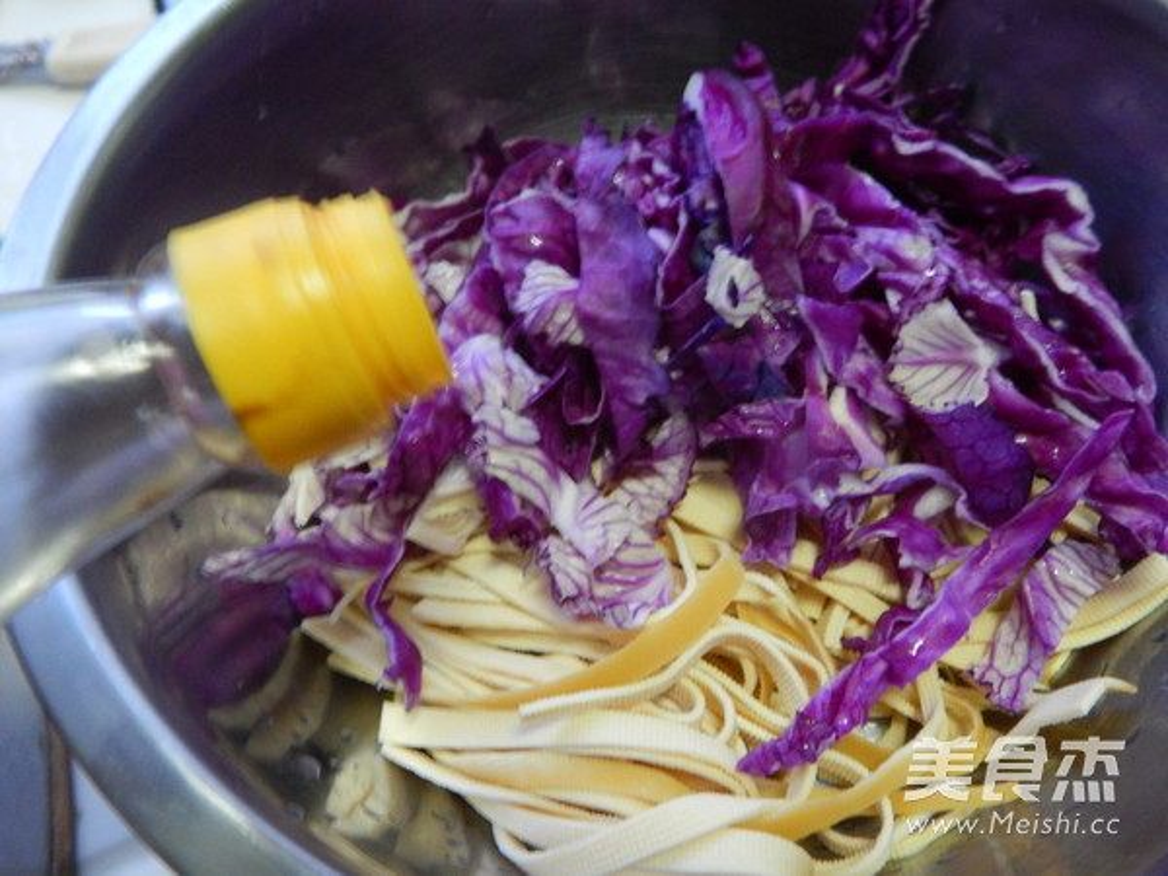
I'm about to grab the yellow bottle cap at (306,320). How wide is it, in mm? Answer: 31 millimeters
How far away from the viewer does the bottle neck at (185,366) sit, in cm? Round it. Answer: 20 centimeters
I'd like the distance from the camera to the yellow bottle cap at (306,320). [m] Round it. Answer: 0.19 meters
